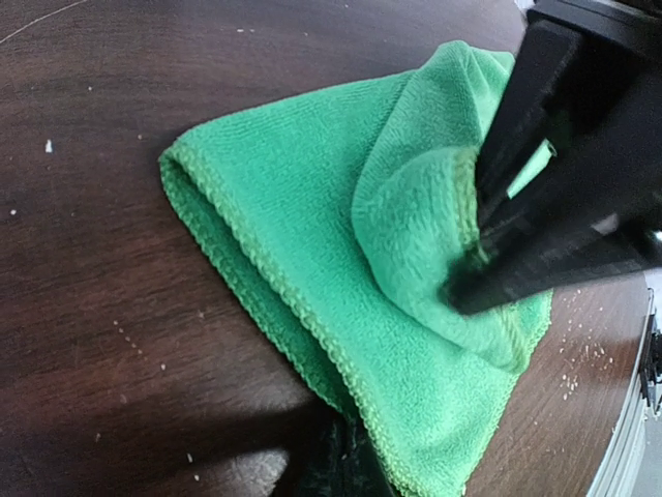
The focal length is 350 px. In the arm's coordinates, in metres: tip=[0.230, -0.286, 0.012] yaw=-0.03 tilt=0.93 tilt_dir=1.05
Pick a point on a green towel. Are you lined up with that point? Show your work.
Green towel: pixel (327, 201)
Where the gripper would land, going straight down: (335, 437)
Error right in the image ≈ -0.010 m
Error up in the image ≈ 0.073 m
Image right, in the arm's axes = (cos(yaw), sin(yaw)) = (cos(-0.03), sin(-0.03)) = (1.000, -0.030)
Image up, in the arm's axes = (-sin(yaw), cos(yaw)) = (0.030, 1.000)
Move = error right × image right + error up × image up = -0.010 × (1.000, -0.030) + 0.073 × (0.030, 1.000) = (-0.008, 0.073) m
Target = tip + move = (0.230, -0.286) + (-0.008, 0.073) = (0.222, -0.213) m
Distance to move = √((-0.008)² + 0.073²) = 0.073 m
Lined up (within 0.02 m)? 0.073 ≥ 0.02, so no
